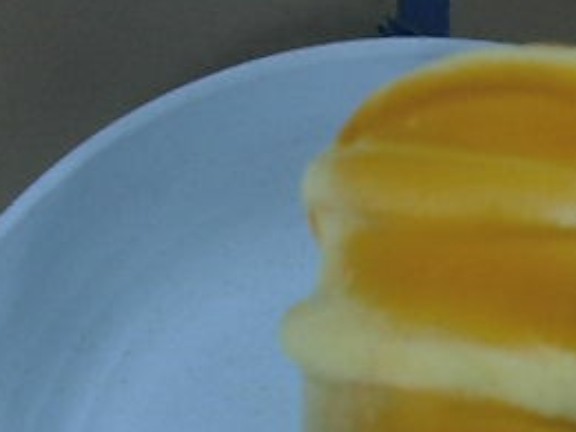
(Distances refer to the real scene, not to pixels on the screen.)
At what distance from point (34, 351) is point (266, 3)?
80 mm

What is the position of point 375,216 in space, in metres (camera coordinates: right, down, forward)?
(0.011, 0.000, 0.127)

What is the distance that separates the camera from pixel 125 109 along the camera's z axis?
0.211 metres

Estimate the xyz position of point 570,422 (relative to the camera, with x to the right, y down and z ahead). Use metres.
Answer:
(0.032, 0.023, 0.113)

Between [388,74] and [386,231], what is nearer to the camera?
[386,231]

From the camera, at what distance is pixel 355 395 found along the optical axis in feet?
0.399

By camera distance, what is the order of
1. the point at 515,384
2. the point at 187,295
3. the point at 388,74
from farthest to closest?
the point at 187,295 → the point at 388,74 → the point at 515,384

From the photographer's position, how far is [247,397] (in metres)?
0.201

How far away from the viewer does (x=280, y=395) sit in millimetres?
200

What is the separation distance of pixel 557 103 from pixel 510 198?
1.6 centimetres

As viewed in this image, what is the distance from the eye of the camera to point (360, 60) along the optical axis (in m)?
0.178

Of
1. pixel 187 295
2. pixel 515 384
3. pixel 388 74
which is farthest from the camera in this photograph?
pixel 187 295

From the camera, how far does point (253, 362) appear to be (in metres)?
0.201

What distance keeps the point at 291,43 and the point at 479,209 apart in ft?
0.308

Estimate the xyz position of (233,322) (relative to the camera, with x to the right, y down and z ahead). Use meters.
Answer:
(-0.010, 0.021, 0.202)

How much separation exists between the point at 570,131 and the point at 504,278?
21 mm

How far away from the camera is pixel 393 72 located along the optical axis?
0.588 feet

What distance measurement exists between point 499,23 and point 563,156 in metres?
0.083

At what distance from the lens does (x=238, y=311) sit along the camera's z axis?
0.661 feet

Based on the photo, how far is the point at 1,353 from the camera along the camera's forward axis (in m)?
0.196

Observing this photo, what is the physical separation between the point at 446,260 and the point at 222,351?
9.0cm

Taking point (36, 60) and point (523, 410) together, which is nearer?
point (523, 410)
